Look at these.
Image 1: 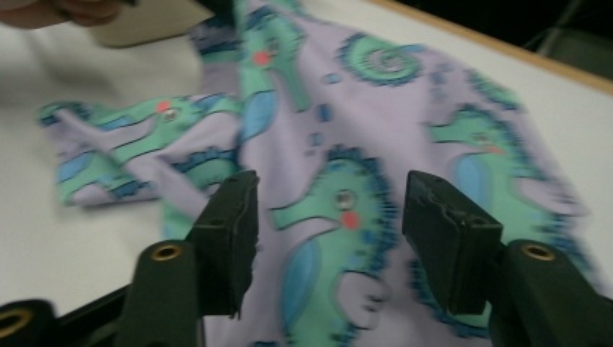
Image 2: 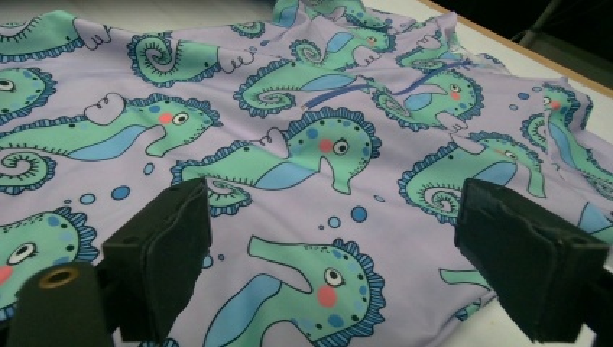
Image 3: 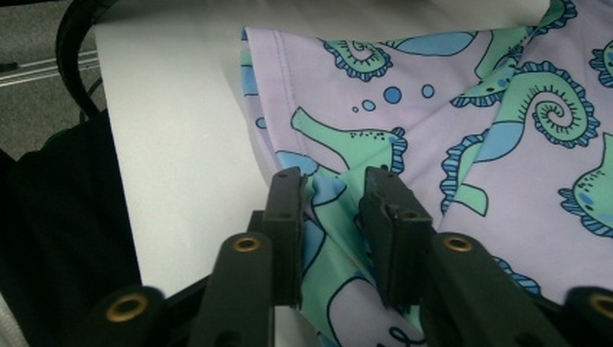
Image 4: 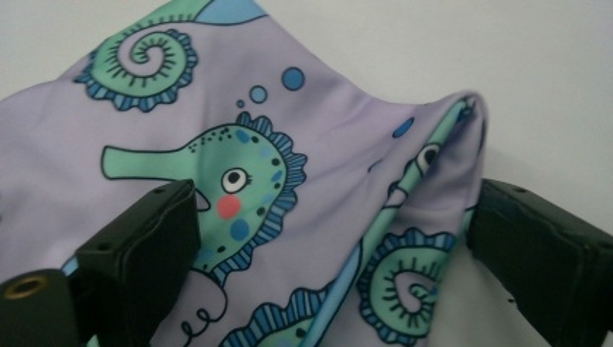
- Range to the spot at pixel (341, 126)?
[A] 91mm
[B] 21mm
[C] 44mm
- A
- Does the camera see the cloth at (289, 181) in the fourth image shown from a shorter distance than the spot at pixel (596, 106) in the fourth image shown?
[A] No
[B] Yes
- B
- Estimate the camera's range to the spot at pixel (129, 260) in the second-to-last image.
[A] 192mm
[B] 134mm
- A
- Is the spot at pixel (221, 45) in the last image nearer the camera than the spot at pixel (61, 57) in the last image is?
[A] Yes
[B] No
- A
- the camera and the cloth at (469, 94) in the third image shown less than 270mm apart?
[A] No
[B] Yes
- B
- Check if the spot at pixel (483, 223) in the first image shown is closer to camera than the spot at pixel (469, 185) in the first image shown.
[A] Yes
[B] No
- A
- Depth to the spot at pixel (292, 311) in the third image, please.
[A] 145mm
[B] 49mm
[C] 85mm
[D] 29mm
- C
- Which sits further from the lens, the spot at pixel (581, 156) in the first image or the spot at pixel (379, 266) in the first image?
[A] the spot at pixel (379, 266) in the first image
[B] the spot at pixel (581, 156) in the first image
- B
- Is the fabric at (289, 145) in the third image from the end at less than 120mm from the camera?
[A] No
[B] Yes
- A
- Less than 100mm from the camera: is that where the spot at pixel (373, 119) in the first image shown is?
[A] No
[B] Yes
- A
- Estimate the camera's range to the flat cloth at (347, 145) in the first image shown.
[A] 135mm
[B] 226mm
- A
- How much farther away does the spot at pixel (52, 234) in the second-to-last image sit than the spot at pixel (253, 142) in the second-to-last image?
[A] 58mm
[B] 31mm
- A
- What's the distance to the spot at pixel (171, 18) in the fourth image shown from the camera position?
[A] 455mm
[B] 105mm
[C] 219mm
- B
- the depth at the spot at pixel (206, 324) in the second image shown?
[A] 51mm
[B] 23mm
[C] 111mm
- C
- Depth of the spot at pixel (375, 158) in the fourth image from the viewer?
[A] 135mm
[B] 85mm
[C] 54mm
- B
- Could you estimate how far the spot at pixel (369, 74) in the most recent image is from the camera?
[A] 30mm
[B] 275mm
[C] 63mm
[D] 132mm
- D
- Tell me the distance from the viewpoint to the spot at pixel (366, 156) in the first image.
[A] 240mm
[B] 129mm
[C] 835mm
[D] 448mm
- B
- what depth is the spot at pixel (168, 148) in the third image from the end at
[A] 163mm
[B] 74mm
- A
